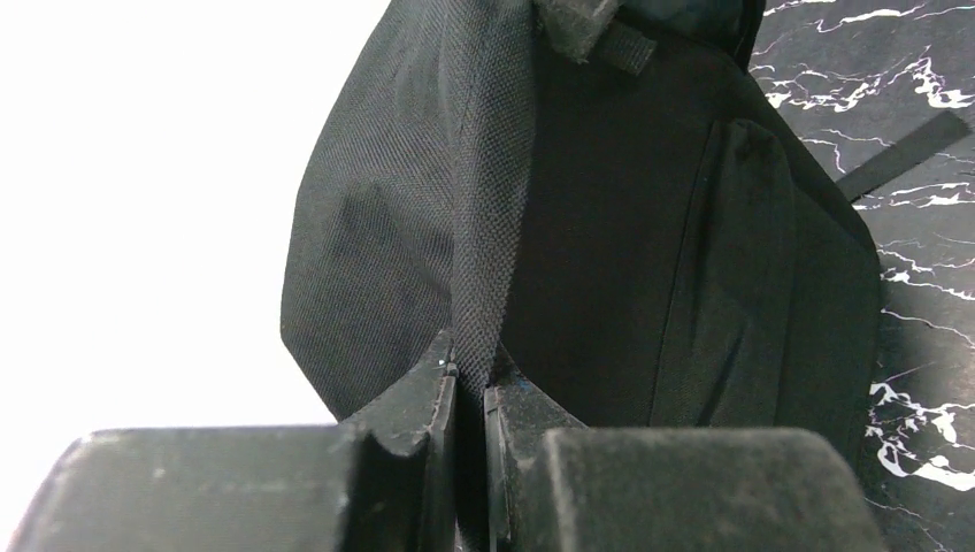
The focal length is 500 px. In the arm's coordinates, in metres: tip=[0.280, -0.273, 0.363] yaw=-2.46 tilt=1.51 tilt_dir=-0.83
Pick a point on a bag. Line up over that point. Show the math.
Bag: pixel (586, 212)
Going straight down, the gripper lands at: (820, 503)
Error right in the image ≈ 0.021 m, after correcting for the viewing angle (in raw pixels, the point is left of the landing spot)
Error up in the image ≈ 0.067 m
Image right, in the arm's axes = (cos(yaw), sin(yaw)) = (cos(-2.46), sin(-2.46)) = (-0.777, -0.630)
Image up, in the arm's axes = (-sin(yaw), cos(yaw)) = (0.630, -0.777)
Move = error right · image right + error up · image up = 0.021 · (-0.777, -0.630) + 0.067 · (0.630, -0.777) = (0.026, -0.065) m
Target = tip + move = (0.280, -0.273) + (0.026, -0.065) = (0.306, -0.338) m
Distance to move = √(0.026² + (-0.065)²) = 0.070 m
Lined up before moving (within 0.02 m)? 0.070 ≥ 0.02, so no
